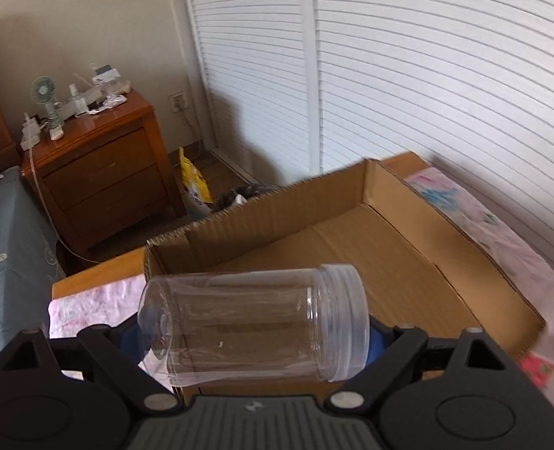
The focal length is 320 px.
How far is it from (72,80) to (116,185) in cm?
50.8

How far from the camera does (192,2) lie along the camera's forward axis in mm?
1024

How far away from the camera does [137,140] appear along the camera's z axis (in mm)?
931

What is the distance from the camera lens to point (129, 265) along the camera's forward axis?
0.343 metres

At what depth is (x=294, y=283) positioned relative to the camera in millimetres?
127

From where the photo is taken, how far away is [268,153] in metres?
1.142

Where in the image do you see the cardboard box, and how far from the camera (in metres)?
[342,253], 0.317 metres

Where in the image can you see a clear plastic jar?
(253, 324)

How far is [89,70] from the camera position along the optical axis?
988 mm

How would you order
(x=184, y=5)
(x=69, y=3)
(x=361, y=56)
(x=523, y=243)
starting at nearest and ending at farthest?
(x=523, y=243)
(x=361, y=56)
(x=69, y=3)
(x=184, y=5)

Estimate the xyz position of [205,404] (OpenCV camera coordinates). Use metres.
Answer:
(-0.014, 0.037, 0.056)

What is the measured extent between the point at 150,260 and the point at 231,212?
86mm

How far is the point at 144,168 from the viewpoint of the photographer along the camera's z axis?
1.007m

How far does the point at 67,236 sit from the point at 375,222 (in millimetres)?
1025

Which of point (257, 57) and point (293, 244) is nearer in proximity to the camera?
point (293, 244)

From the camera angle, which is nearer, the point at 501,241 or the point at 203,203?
the point at 501,241

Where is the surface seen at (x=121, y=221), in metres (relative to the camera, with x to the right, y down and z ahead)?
(-0.563, -0.015, 1.056)

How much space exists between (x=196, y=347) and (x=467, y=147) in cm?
53.0

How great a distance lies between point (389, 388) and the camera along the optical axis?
6.5 centimetres
